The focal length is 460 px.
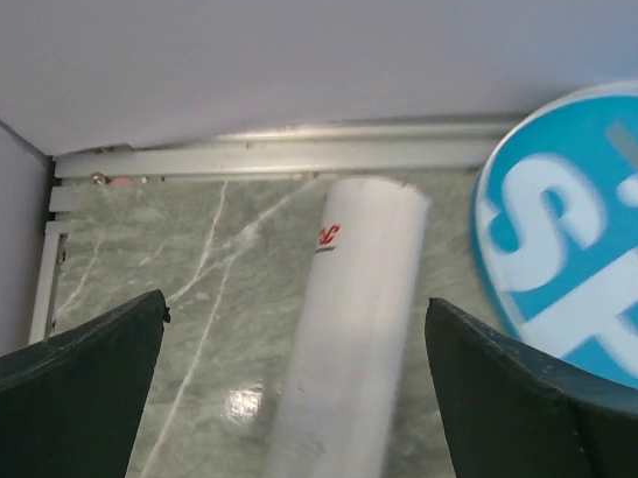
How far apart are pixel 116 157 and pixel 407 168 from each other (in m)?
0.231

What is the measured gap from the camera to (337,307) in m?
0.249

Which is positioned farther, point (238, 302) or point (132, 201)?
point (132, 201)

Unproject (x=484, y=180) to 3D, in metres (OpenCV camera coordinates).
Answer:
(0.114, -0.041, 0.317)

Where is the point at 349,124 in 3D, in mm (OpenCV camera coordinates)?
(24, -90, 360)

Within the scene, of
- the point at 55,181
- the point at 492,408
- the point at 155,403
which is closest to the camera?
the point at 492,408

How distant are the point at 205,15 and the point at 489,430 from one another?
243 millimetres

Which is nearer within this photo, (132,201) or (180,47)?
(180,47)

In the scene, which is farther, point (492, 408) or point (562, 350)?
point (562, 350)

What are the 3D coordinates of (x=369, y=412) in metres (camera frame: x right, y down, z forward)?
(0.027, 0.093, 0.243)

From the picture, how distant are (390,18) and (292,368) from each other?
0.202 meters

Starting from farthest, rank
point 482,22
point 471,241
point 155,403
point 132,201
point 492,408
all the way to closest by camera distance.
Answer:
point 132,201, point 471,241, point 155,403, point 482,22, point 492,408

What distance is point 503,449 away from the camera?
8.8 centimetres

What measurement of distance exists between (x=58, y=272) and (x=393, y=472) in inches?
10.67

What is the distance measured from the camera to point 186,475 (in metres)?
0.280

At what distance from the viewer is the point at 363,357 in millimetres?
246

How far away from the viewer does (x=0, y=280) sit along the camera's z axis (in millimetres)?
303

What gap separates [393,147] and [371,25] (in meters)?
0.109

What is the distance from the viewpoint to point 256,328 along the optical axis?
30.8 centimetres

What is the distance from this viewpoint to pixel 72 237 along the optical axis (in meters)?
0.330

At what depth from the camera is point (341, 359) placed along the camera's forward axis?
241 mm

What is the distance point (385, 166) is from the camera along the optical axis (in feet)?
1.143

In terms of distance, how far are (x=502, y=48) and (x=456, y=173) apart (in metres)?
0.091
